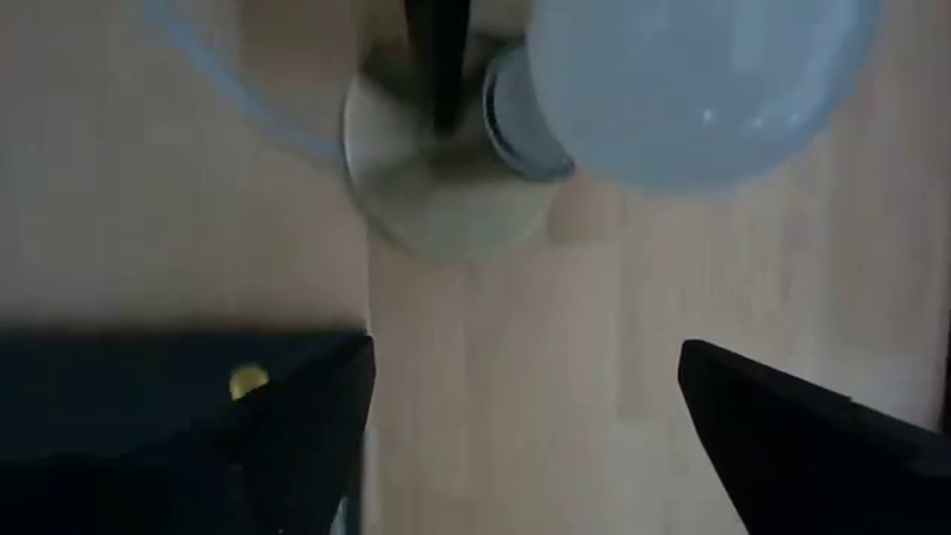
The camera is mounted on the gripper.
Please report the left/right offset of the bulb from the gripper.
2.4 cm to the right
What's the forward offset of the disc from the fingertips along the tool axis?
11.3 cm
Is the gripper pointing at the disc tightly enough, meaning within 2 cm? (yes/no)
no
